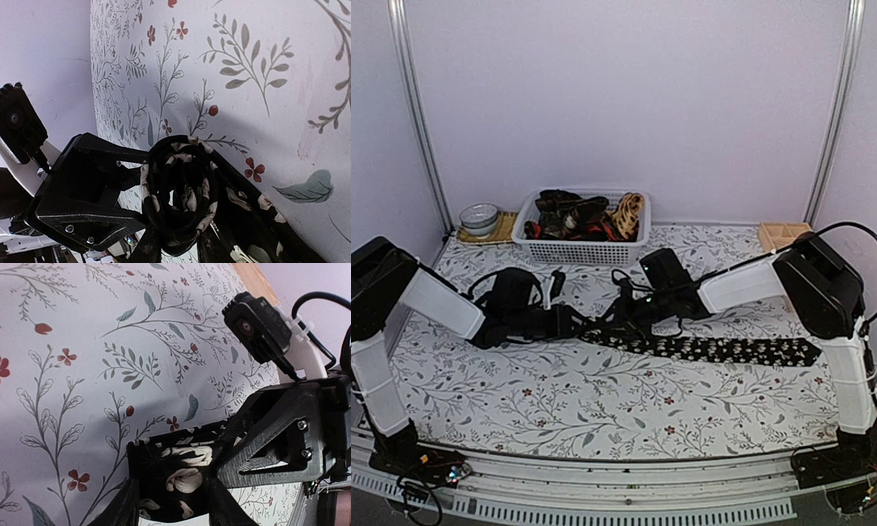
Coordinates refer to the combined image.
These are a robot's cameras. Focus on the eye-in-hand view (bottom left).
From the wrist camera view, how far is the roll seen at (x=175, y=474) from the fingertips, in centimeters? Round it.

about 1 cm

